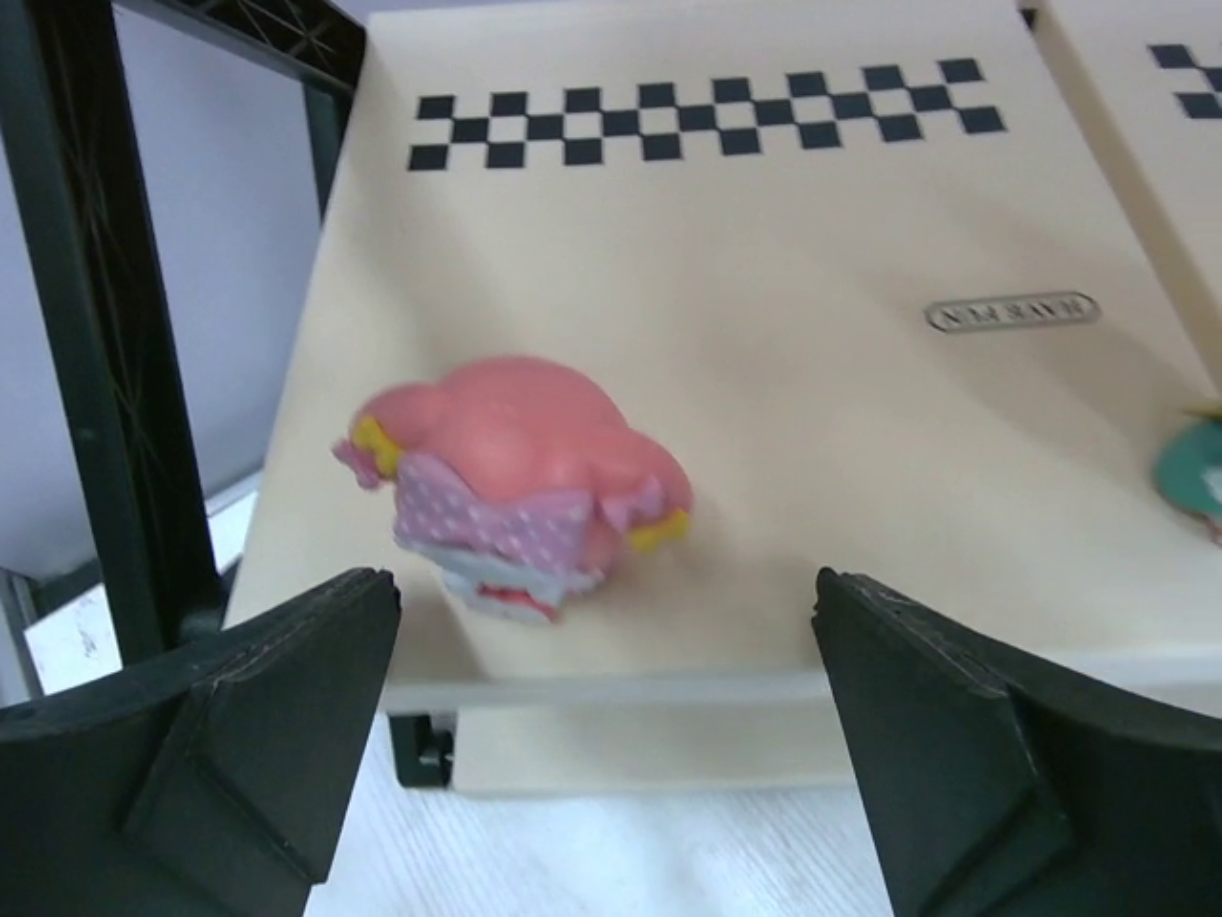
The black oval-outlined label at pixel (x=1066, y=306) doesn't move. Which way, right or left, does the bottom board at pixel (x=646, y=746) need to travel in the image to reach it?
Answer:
right
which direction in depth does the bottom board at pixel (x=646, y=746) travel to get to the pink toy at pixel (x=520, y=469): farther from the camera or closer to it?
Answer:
closer
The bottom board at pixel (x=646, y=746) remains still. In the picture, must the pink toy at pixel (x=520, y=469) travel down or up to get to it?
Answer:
down
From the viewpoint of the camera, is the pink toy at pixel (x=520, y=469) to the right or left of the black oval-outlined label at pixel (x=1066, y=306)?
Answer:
left
